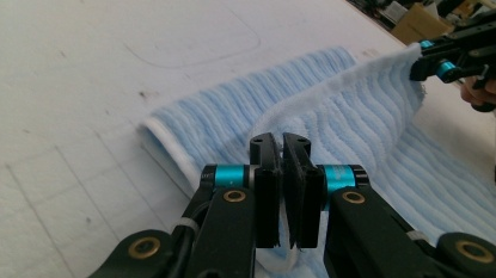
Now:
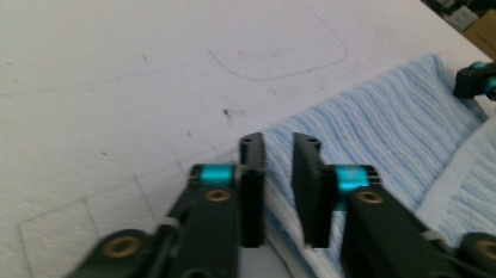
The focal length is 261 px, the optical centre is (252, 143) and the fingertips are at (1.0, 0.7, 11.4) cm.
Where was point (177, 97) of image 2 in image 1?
[95, 84]
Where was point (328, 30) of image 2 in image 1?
[243, 24]
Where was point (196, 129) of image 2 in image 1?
[114, 108]
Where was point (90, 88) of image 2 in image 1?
[9, 81]
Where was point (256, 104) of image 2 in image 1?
[170, 86]
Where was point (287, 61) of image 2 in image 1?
[201, 51]
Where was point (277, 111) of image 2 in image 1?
[190, 90]
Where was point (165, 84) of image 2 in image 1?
[84, 74]
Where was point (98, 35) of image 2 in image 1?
[15, 37]
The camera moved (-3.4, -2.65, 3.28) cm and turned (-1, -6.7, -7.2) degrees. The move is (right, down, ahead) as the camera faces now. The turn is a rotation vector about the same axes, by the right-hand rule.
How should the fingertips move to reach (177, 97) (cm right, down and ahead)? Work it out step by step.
Same point in image 1: (95, 84)
Lens distortion: small
With the camera's turn undone = (95, 84) rotated by (1, 6.7, 7.2) degrees = (142, 66)
Disparity in x = 142 - 177 = -35 px
Pixels from centre = 142 - 252 = -110 px
Depth = (focal length * move right - pixels from centre * move ahead) / disparity = (261 * (-3.4) - (-110) * 3.28) / (-35) = (-887.4 - (-360.8)) / (-35) = -526.6 / (-35) = 15.0 cm
Right of the camera = (x - centre x) * depth / focal length = (177 - 252) * 15.0 / 261 = -4.3 cm
Down from the camera = (y - centre y) * depth / focal length = (97 - 143) * 15.0 / 261 = -2.6 cm
Offset = (right, down, depth) - fingertips = (-4.3, -2.6, 15.0) - (1.0, 0.7, 11.4) = (-5.3, -3.3, 3.6) cm
Would the fingertips close on that exact spot? no
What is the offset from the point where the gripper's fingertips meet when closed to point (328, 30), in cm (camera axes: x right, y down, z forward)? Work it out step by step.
Same point in image 1: (243, 24)
Lens distortion: small
With the camera's turn undone = (243, 24) rotated by (1, 6.7, 7.2) degrees = (289, 19)
Disparity in x = 289 - 328 = -39 px
Pixels from centre = 289 - 252 = 37 px
Depth = (focal length * move right - pixels from centre * move ahead) / disparity = (261 * (-3.4) - 37 * 3.28) / (-39) = (-887.4 - 121.36) / (-39) = -1008.76 / (-39) = 25.9 cm
Right of the camera = (x - centre x) * depth / focal length = (328 - 252) * 25.9 / 261 = 7.5 cm
Down from the camera = (y - centre y) * depth / focal length = (30 - 143) * 25.9 / 261 = -11.2 cm
Offset = (right, down, depth) - fingertips = (7.5, -11.2, 25.9) - (1.0, 0.7, 11.4) = (6.5, -11.9, 14.5) cm
Would the fingertips close on that exact spot? no
